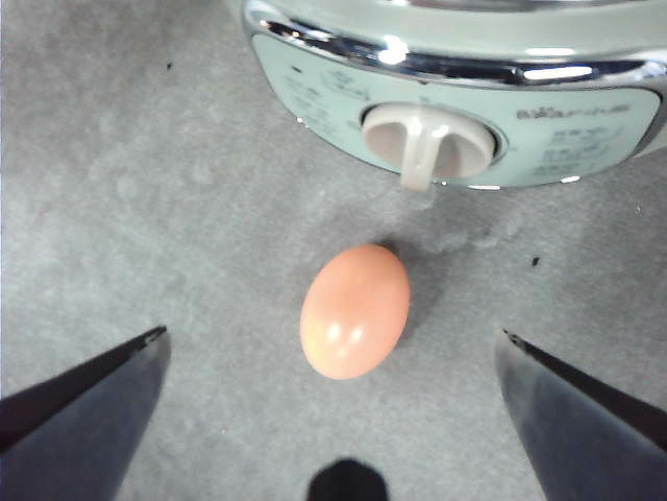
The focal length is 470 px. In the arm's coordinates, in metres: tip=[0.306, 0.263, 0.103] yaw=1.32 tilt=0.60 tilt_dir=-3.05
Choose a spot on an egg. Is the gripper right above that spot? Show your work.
Egg: pixel (355, 308)
Spot straight below the gripper: (369, 339)
Offset right in the image ≈ -0.005 m
Offset up in the image ≈ 0.012 m
Image right, in the arm's axes = (cos(yaw), sin(yaw)) = (cos(1.32), sin(1.32)) = (0.248, 0.969)
Image up, in the arm's axes = (-sin(yaw), cos(yaw)) = (-0.969, 0.248)
Move = offset right · image right + offset up · image up = -0.005 · (0.248, 0.969) + 0.012 · (-0.969, 0.248) = (-0.013, -0.002) m
Goal = tip + move = (0.306, 0.263) + (-0.013, -0.002) = (0.293, 0.261) m
Distance to move = √((-0.013)² + (-0.002)²) = 0.013 m
Lined up (within 0.02 m)? 0.013 < 0.02, so yes
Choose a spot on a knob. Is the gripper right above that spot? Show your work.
Knob: pixel (429, 141)
Spot straight below the gripper: (369, 339)
Offset right in the image ≈ 0.027 m
Offset up in the image ≈ 0.052 m
Image right, in the arm's axes = (cos(yaw), sin(yaw)) = (cos(1.32), sin(1.32)) = (0.248, 0.969)
Image up, in the arm's axes = (-sin(yaw), cos(yaw)) = (-0.969, 0.248)
Move = offset right · image right + offset up · image up = 0.027 · (0.248, 0.969) + 0.052 · (-0.969, 0.248) = (-0.044, 0.039) m
Goal = tip + move = (0.306, 0.263) + (-0.044, 0.039) = (0.262, 0.302) m
Distance to move = √((-0.044)² + 0.039²) = 0.059 m
Lined up (within 0.02 m)? 0.059 ≥ 0.02, so no
